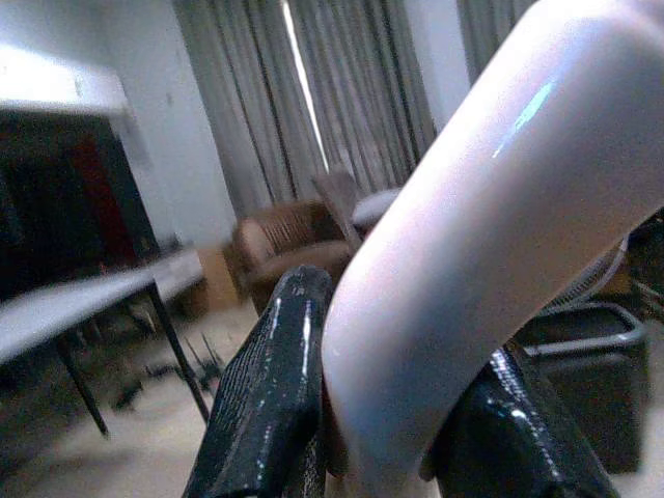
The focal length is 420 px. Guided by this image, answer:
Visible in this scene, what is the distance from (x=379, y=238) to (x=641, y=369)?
3.603 feet

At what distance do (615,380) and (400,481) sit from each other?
39.76 inches

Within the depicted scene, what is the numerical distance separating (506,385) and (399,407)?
0.01 metres

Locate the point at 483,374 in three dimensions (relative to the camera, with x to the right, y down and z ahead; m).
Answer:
(0.022, 0.018, 0.060)

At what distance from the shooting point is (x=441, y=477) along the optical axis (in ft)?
0.21

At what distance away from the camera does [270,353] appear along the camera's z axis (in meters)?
0.06

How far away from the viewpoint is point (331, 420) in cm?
6.3

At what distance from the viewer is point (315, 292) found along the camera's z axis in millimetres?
73

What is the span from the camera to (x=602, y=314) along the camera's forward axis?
1.03 m

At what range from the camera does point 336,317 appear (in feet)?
0.21

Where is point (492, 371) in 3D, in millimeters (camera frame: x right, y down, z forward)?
(23, 18, 60)

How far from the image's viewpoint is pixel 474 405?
5.7cm

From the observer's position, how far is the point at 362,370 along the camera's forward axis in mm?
60

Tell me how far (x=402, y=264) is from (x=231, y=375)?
0.03 metres

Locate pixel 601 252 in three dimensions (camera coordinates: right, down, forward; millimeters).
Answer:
(40, 1, 63)

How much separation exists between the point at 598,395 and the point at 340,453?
101.1cm

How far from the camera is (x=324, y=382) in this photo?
2.50 inches

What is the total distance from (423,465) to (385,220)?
3.8 cm
